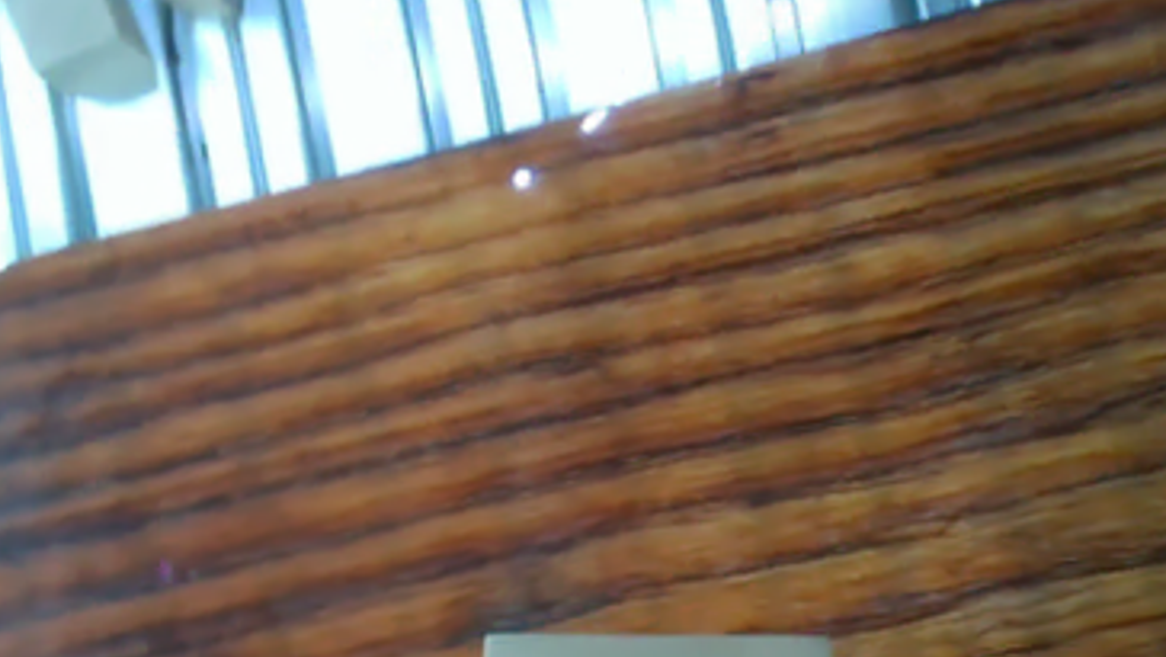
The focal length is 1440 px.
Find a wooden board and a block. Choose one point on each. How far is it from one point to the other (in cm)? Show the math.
Wooden board: pixel (1074, 347), depth ~ 46.8 cm
Block: pixel (72, 4), depth ~ 45.1 cm
Gap across the image ~ 33.3 cm
Depth gap = 46.8 - 45.1 = 1.7 cm
Total distance = sqrt(gap across the image**2 + depth gap**2) = sqrt(33.3**2 + 1.7**2) = 33.3 cm
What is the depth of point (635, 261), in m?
0.472
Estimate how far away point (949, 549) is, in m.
0.464
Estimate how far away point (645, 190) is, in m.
0.473
